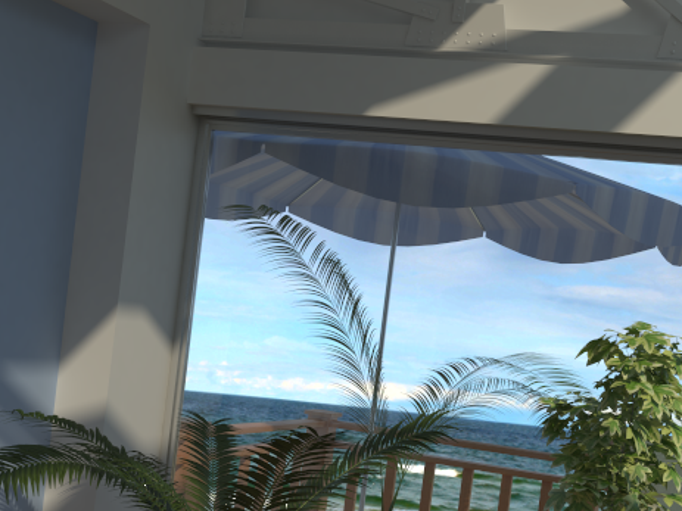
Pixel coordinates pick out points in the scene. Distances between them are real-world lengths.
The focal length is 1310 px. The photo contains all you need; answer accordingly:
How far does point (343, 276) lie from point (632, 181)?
3.41ft

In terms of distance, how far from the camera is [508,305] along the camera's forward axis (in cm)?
434

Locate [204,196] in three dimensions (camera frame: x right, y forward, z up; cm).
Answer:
(-49, 478, 21)

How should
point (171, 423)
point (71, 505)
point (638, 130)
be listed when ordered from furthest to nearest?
point (171, 423), point (71, 505), point (638, 130)

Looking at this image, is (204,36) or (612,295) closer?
(612,295)

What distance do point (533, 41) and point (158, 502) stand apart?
6.28 ft

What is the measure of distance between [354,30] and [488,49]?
49 centimetres

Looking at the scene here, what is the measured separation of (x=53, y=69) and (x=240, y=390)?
1.27m

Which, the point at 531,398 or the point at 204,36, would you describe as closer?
the point at 531,398

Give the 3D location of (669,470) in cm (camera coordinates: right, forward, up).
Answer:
(88, 345, -58)

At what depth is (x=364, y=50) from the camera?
4551 millimetres

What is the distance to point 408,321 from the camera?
446 cm

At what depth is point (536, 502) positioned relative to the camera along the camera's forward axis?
4237 mm

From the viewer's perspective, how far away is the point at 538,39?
4.30 metres

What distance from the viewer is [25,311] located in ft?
14.0

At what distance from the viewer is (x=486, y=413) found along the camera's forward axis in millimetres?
4328

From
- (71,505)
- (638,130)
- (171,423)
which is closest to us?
(638,130)

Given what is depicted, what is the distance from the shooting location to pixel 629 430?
331 centimetres

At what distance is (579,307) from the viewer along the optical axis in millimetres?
4246

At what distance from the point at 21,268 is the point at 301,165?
1043 mm

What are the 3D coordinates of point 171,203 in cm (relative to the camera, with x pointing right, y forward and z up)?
(-60, 467, 18)

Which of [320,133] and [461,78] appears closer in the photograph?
[461,78]

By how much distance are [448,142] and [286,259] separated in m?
0.71
